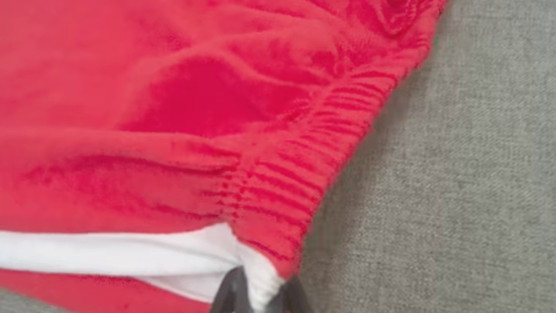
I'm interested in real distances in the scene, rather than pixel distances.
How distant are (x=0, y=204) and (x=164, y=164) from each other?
5.7 centimetres

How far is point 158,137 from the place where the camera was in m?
0.128

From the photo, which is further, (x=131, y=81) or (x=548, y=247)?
(x=131, y=81)

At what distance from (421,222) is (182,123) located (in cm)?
7.1

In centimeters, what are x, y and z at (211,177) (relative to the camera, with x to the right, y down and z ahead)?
(-1.7, 0.5, 12.0)

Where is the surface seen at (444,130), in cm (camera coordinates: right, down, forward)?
(4.6, -0.7, 13.5)

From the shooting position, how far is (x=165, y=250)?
0.399 ft

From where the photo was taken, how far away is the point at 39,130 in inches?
5.94

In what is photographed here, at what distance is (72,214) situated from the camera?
5.26 inches

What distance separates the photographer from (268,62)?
13.9 centimetres

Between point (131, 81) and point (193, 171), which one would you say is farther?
point (131, 81)

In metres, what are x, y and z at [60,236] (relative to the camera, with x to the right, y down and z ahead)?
(-0.061, 0.022, 0.133)

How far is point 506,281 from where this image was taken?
0.110 m

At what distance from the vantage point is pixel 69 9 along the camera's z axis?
0.189 metres

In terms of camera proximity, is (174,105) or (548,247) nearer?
(548,247)

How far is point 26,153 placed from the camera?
14.4 centimetres

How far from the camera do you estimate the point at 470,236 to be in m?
0.117

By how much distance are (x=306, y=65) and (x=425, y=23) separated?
0.041 m

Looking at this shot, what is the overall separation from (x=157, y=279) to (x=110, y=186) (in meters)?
0.029
